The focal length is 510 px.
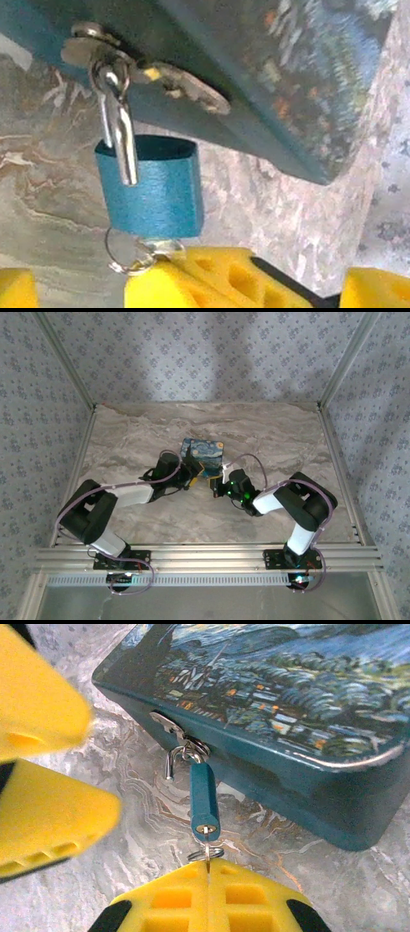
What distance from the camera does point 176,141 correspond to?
0.132 metres

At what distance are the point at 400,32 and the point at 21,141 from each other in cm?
50.1

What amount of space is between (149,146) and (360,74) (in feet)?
0.225

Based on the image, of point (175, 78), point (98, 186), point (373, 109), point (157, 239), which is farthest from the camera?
point (373, 109)

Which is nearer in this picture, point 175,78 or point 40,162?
point 175,78

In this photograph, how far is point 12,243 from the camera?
154 millimetres

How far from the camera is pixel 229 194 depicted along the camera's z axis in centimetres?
28.0

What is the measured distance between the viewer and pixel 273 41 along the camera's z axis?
0.093 meters

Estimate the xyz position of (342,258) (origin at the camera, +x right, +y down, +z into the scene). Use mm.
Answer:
(150, 114, 579)

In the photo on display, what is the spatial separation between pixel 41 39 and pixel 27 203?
60mm

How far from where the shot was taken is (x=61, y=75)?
5.95 inches

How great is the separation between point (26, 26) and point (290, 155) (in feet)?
0.228

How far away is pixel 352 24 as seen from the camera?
132 mm

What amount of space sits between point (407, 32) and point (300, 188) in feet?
1.005

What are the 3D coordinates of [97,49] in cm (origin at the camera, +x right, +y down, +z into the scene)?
(-2.0, -2.0, 9.4)

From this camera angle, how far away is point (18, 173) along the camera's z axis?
148mm

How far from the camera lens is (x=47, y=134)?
153 millimetres

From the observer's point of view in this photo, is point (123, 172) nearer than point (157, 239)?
Yes

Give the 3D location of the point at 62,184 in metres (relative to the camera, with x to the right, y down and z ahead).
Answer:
(-0.047, 0.010, 0.166)

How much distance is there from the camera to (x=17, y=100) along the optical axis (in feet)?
0.459

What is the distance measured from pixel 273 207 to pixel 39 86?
229 mm

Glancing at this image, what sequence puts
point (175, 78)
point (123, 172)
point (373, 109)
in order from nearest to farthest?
point (175, 78) < point (123, 172) < point (373, 109)

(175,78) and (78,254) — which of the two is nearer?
(175,78)
